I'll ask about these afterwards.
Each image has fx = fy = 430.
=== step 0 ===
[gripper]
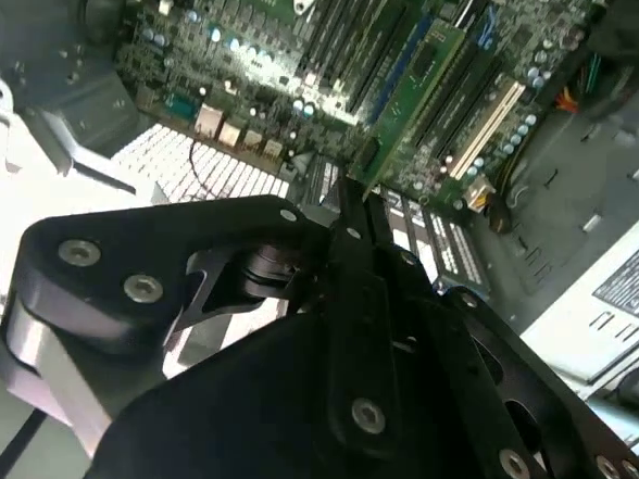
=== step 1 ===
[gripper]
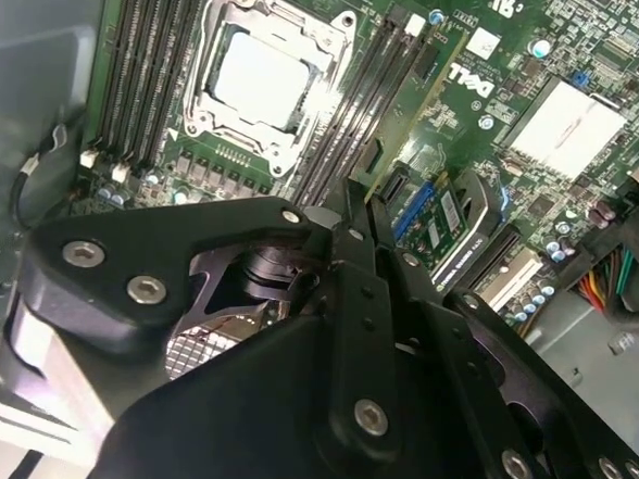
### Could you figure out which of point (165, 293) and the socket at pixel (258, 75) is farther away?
The socket at pixel (258, 75)

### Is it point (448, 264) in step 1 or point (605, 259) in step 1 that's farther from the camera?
Point (605, 259) in step 1

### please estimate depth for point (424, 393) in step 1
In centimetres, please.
About 8.3 cm

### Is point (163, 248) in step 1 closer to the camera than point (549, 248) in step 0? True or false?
True

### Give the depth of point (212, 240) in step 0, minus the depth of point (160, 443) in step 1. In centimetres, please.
3.7 cm

